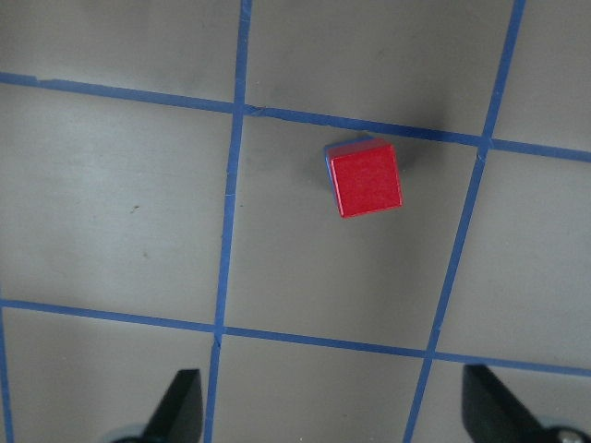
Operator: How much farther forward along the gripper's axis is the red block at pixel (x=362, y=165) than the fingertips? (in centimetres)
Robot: 17.5 cm
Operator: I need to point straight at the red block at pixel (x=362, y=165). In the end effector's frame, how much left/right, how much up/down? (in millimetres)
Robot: 37 mm to the right / 81 mm up
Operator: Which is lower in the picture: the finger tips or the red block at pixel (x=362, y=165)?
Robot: the finger tips
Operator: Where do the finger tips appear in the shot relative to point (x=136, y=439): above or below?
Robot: above
